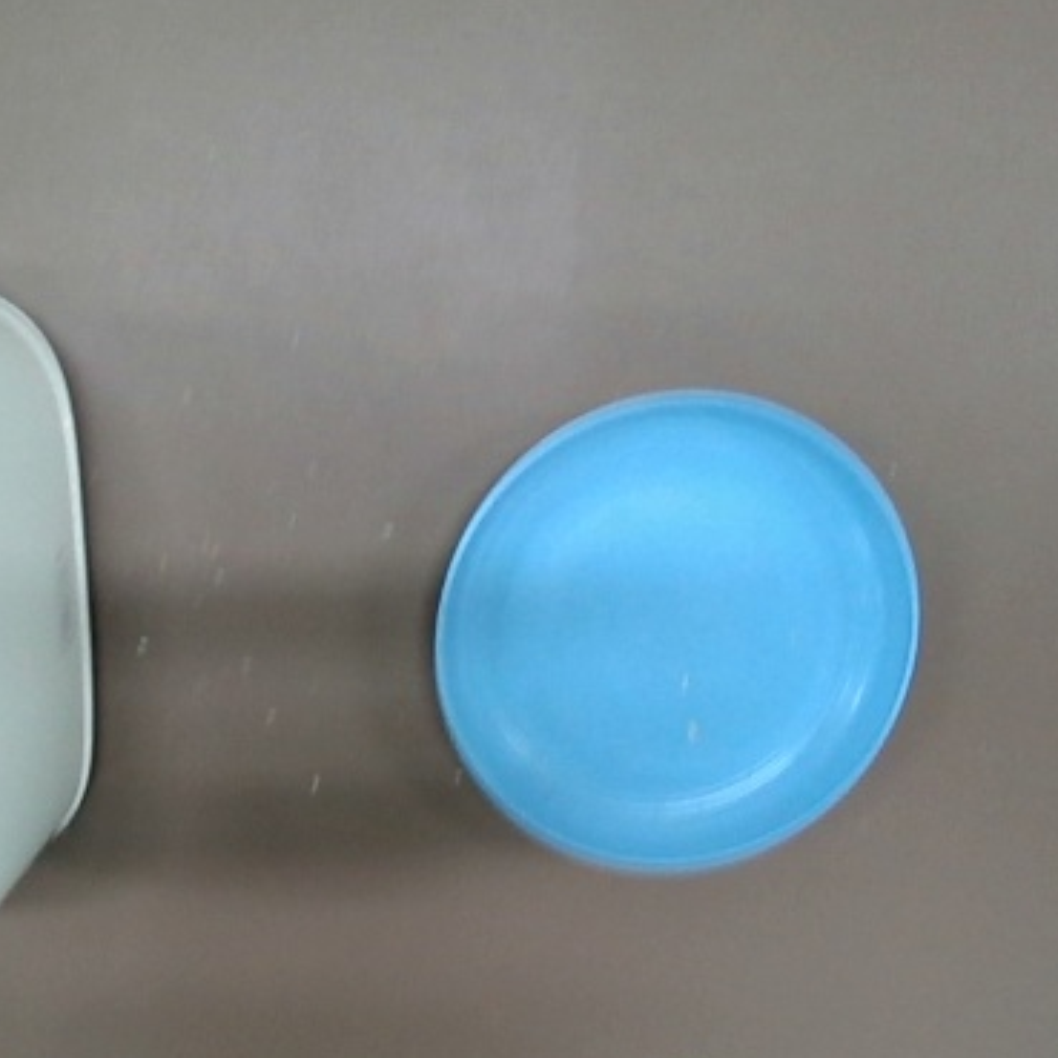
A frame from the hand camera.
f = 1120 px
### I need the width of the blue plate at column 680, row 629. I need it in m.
roughly 0.198 m

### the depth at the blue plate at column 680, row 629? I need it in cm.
It's roughly 47.1 cm from the lens.

